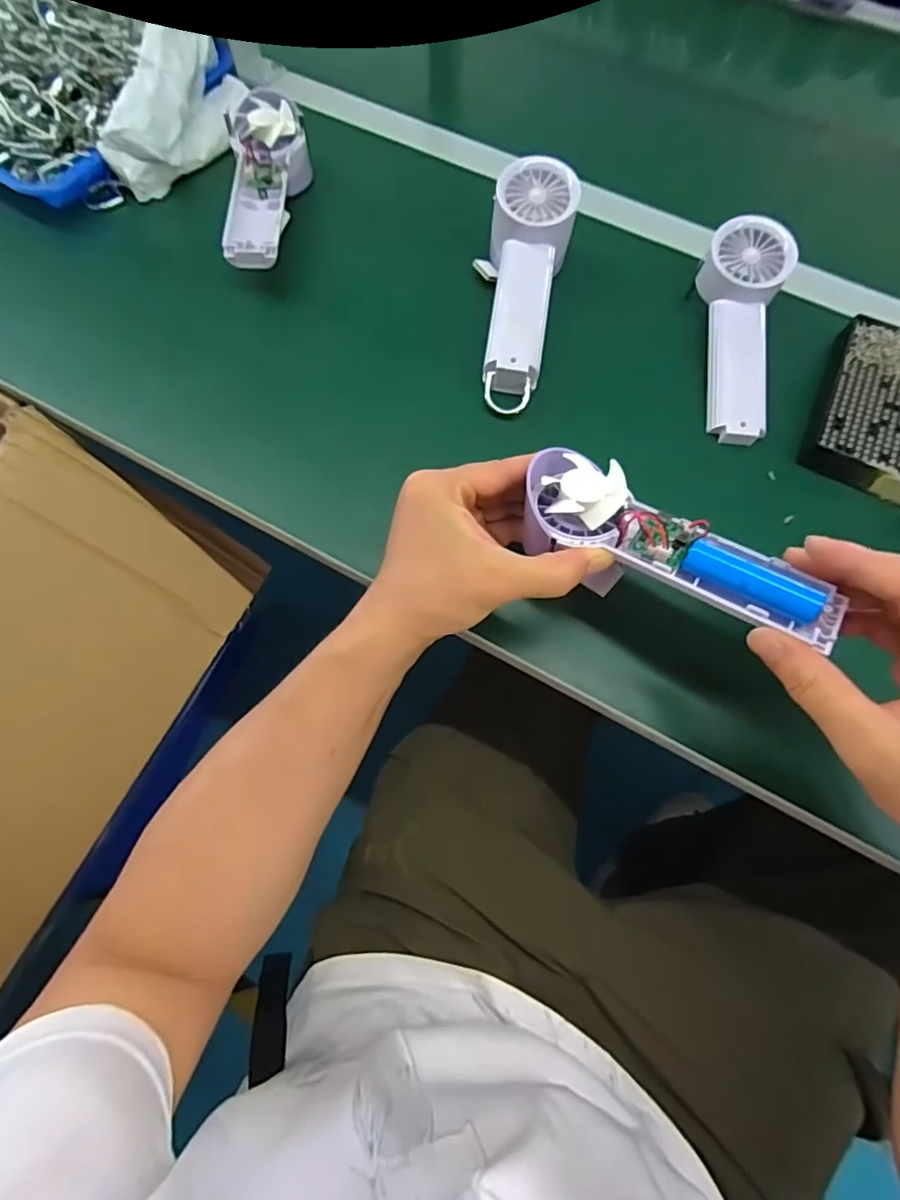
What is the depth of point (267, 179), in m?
0.439
